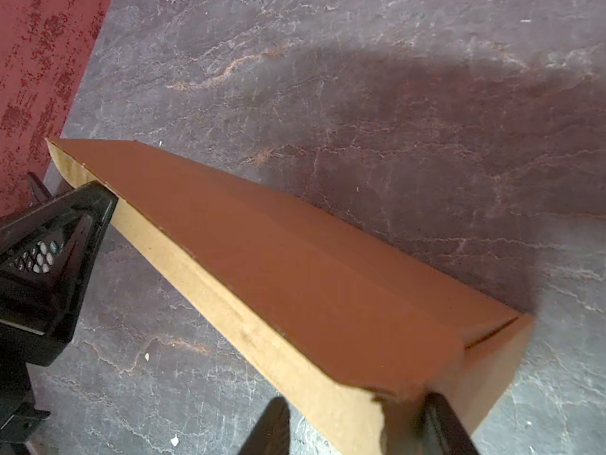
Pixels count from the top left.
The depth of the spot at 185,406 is 368 millimeters.
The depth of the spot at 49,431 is 482 millimeters.
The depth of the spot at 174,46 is 474 millimeters.
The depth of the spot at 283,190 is 342 millimeters.
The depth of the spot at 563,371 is 204 millimeters.
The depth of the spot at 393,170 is 283 millimeters.
